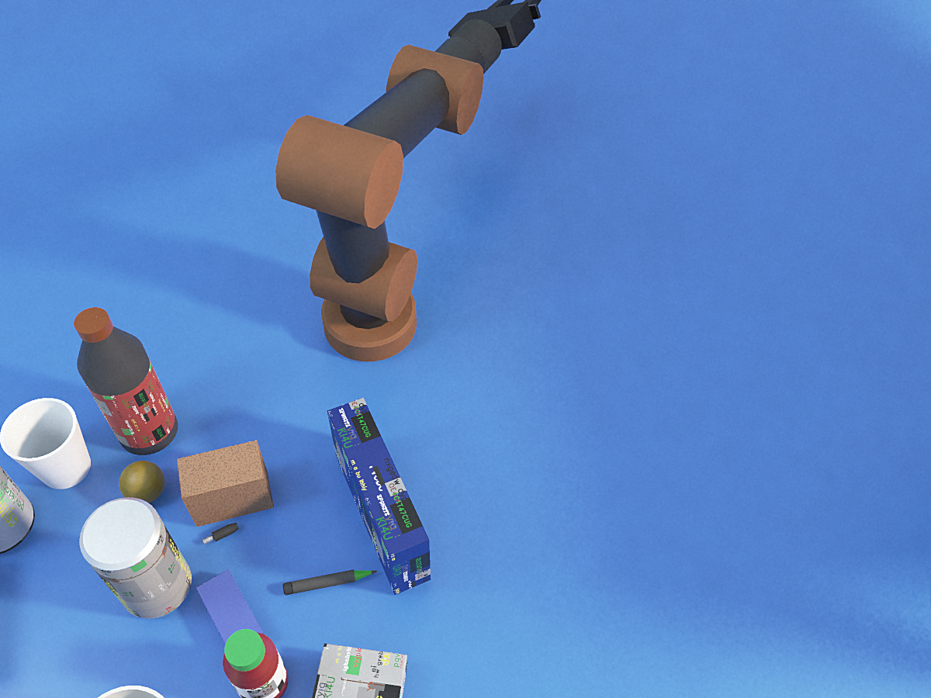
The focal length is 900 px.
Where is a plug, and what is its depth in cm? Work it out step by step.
Location: (221, 533)
Edge pixels: (202, 542), (236, 525)
Span in pixels = √((236 - 202)² + (542 - 525)²) = 38 px
Physical span ≈ 3.5 cm
Distance = focal length · physical span / span in pixels = 900 · 3.5 / 38 = 82.9 cm
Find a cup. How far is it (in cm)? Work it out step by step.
Location: (43, 437)
Edge pixels: (14, 411), (88, 469)
Span in pixels = √((88 - 14)² + (469 - 411)²) = 94 px
Physical span ≈ 8.9 cm
Distance = focal length · physical span / span in pixels = 900 · 8.9 / 94 = 85.2 cm
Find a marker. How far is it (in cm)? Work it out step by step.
Location: (324, 581)
Edge pixels: (283, 589), (376, 571)
Span in pixels = √((376 - 283)² + (589 - 571)²) = 95 px
Physical span ≈ 8.8 cm
Distance = focal length · physical span / span in pixels = 900 · 8.8 / 95 = 83.4 cm
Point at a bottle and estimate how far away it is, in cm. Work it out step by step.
Location: (124, 384)
Edge pixels: (92, 395), (151, 365)
Span in pixels = √((151 - 92)² + (395 - 365)²) = 66 px
Physical span ≈ 6.0 cm
Distance = focal length · physical span / span in pixels = 900 · 6.0 / 66 = 81.8 cm
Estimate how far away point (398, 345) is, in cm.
99.8
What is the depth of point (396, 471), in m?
0.82
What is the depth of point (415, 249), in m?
1.11
